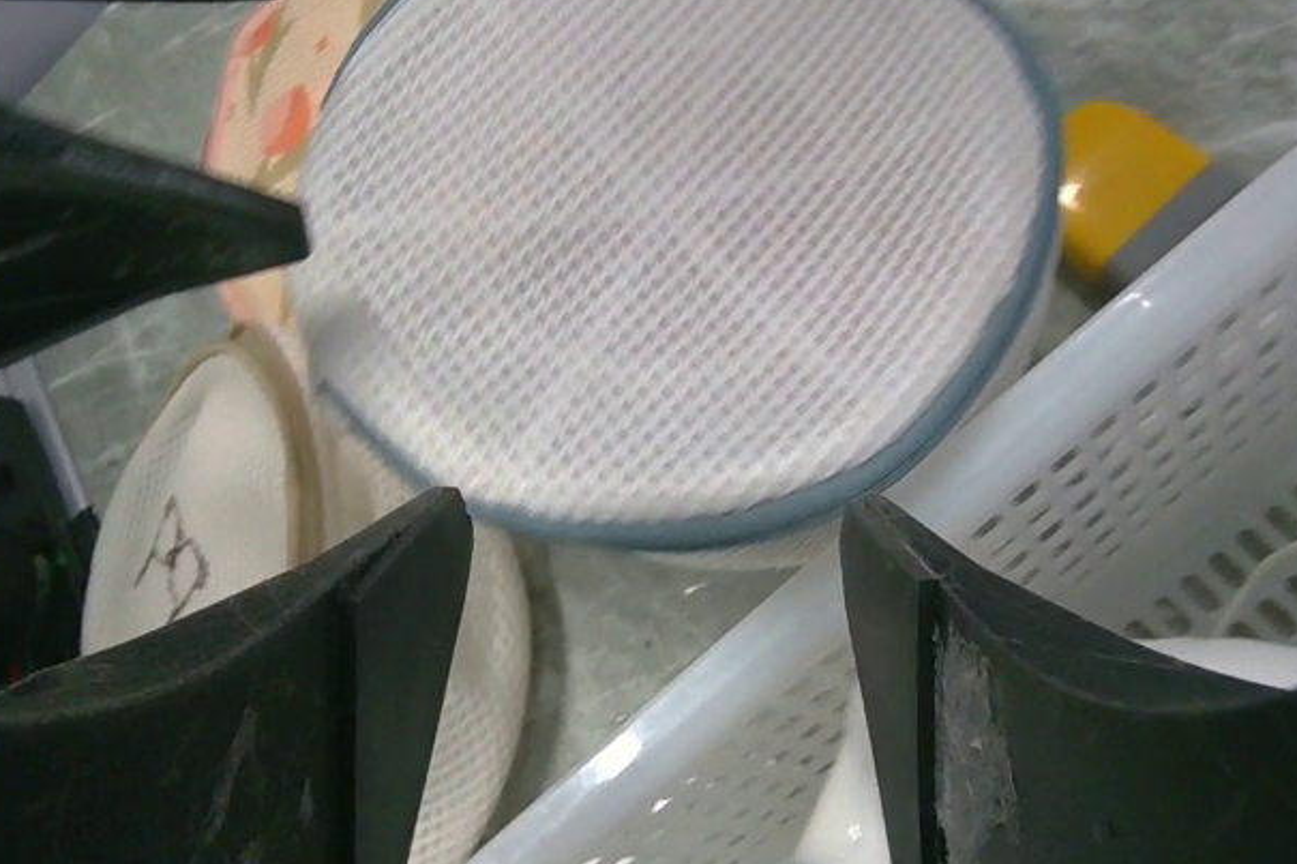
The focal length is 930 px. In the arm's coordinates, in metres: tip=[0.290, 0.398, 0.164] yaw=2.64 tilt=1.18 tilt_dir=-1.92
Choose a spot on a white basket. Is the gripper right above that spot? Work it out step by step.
White basket: at (1175, 449)
Going straight down, the gripper lands at: (707, 532)
Error right in the picture ≈ 0.086 m
Error up in the picture ≈ 0.021 m
Picture right, in the arm's axes = (cos(yaw), sin(yaw)) = (cos(2.64), sin(2.64)) = (-0.877, 0.481)
Picture up, in the arm's axes = (-sin(yaw), cos(yaw)) = (-0.481, -0.877)
Move = error right · picture right + error up · picture up = 0.086 · (-0.877, 0.481) + 0.021 · (-0.481, -0.877) = (-0.086, 0.023) m
Goal = tip + move = (0.290, 0.398) + (-0.086, 0.023) = (0.204, 0.421) m
Length of the move = √((-0.086)² + 0.023²) = 0.089 m
Lined up (within 0.02 m)? 0.089 ≥ 0.02, so no
